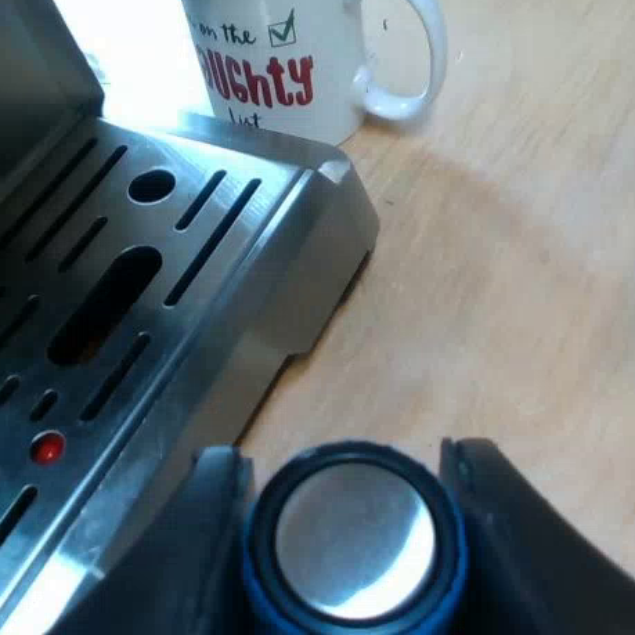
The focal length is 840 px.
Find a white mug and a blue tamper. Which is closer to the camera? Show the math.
White mug: pixel (282, 54), depth ≈ 36.7 cm
Blue tamper: pixel (354, 538), depth ≈ 9.7 cm
Compare the depths: 9.7 < 36.7
Answer: blue tamper
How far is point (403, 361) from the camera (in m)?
0.331
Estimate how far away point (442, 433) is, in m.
0.309
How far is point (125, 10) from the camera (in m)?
0.518
